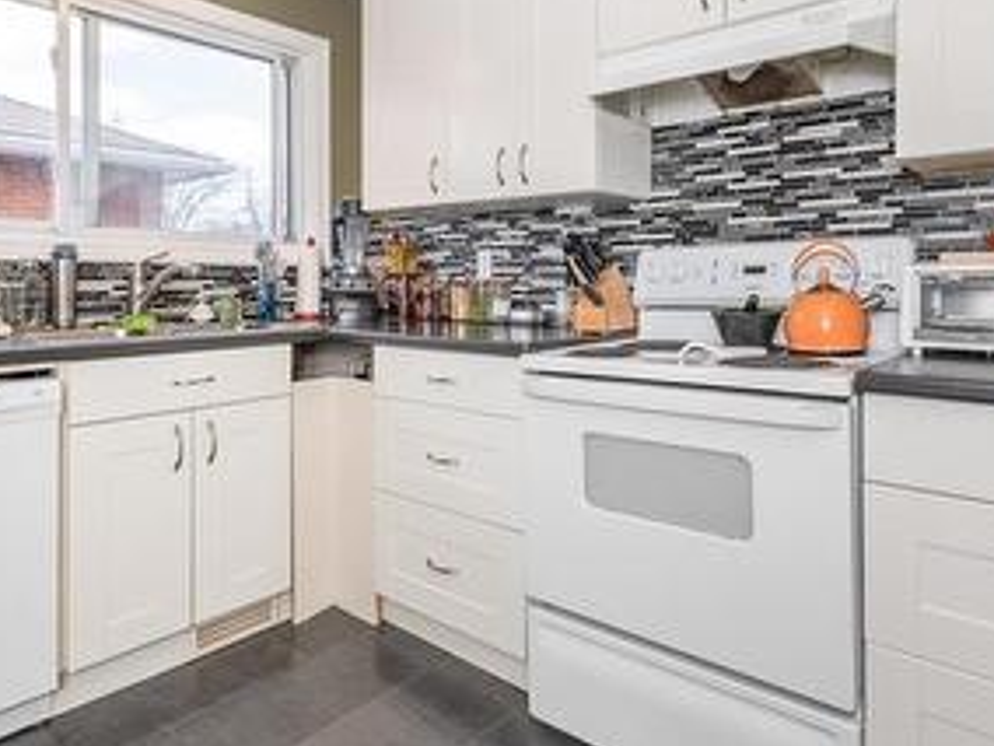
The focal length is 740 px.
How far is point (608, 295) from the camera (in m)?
2.41
